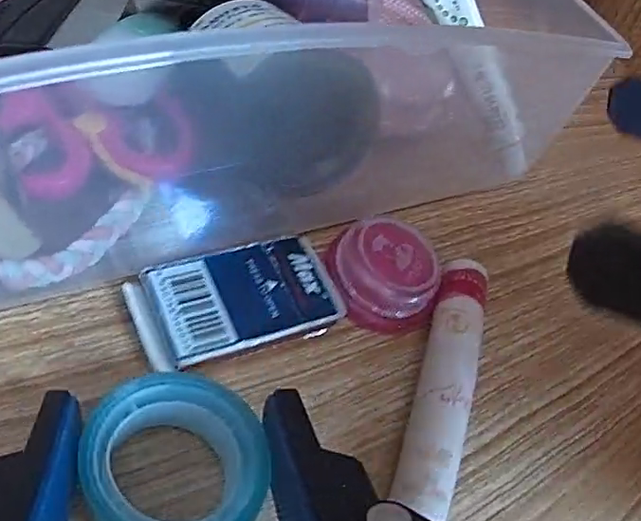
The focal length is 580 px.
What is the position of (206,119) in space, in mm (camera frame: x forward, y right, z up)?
(105, -21, 26)

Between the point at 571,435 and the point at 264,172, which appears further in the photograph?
the point at 571,435

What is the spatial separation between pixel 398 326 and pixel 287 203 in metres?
0.045

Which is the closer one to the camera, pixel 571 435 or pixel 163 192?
pixel 163 192

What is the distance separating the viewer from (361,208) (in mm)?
178

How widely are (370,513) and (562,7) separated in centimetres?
18.9

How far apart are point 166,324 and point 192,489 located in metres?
0.040

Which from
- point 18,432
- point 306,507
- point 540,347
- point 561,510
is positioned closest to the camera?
point 306,507

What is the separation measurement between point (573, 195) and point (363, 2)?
4.89 inches

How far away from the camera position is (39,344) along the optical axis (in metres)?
0.125

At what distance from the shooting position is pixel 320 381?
14.8 centimetres

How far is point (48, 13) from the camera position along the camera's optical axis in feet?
0.547

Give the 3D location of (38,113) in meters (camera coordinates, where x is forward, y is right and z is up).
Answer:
(0.081, -0.043, 0.023)

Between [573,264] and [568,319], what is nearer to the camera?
[573,264]

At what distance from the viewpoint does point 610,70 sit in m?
0.351

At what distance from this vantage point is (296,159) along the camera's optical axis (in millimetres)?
134

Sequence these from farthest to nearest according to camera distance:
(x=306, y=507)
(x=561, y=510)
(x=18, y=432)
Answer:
(x=561, y=510) → (x=18, y=432) → (x=306, y=507)

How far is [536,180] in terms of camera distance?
0.236 meters

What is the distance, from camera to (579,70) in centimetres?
17.0

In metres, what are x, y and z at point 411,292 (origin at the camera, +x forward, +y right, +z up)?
(0.155, 0.024, -0.008)

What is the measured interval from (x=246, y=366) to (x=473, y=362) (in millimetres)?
60

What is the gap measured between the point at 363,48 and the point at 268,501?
3.89 inches

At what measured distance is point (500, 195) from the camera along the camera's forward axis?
0.221 m
